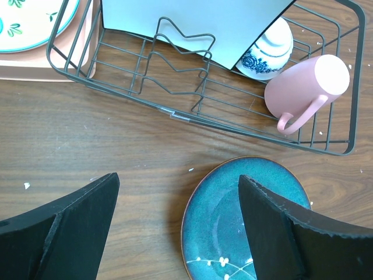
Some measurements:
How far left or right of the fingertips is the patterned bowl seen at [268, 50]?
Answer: right 131 mm
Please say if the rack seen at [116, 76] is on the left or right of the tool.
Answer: left
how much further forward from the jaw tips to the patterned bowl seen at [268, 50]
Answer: 258 mm
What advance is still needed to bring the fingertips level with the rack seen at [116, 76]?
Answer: 236 mm
